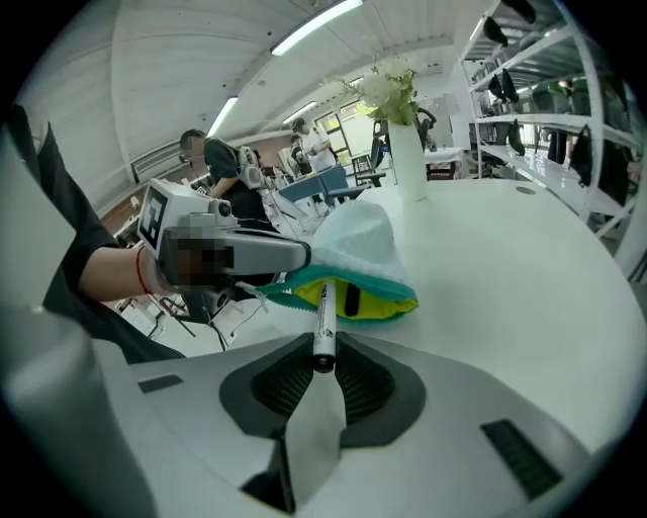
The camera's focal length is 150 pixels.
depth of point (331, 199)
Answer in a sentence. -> The camera is 185.8 cm from point (331, 199).
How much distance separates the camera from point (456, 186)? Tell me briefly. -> Maybe 32.2 cm.
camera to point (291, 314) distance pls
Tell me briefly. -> About 20.4 cm from the camera.
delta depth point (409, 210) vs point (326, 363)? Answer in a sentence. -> Point (409, 210) is farther by 21.6 cm.
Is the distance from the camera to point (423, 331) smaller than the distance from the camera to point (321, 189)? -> Yes
